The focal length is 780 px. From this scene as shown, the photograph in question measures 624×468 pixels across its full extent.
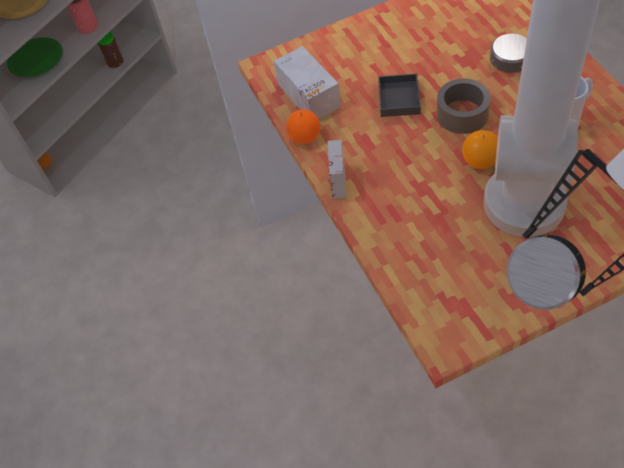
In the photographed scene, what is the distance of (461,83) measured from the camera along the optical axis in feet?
5.01

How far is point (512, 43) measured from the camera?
1591mm

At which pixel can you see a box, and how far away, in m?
(336, 169), 1.403 m

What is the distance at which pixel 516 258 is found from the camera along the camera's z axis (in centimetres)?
91.2

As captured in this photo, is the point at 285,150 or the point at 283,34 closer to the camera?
the point at 283,34

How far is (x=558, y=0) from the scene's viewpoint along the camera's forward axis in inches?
38.06

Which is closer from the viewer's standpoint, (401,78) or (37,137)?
(401,78)

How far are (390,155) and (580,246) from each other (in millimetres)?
390

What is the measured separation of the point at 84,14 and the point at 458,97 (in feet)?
4.85

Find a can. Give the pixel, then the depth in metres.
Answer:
(546, 271), 0.894 metres

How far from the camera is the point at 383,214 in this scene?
4.687ft

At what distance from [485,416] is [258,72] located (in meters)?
1.11

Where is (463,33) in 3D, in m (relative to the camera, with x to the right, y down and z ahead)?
(0.325, -0.429, 1.672)

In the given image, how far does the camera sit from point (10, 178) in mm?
2788

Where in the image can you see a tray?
(398, 95)

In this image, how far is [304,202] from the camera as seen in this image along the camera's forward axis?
2.55m

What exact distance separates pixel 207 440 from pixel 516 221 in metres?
1.20

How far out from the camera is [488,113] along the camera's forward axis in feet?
4.97

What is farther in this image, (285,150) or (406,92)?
(285,150)

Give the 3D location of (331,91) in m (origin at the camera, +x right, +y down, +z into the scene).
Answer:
(0.039, -0.281, 1.540)
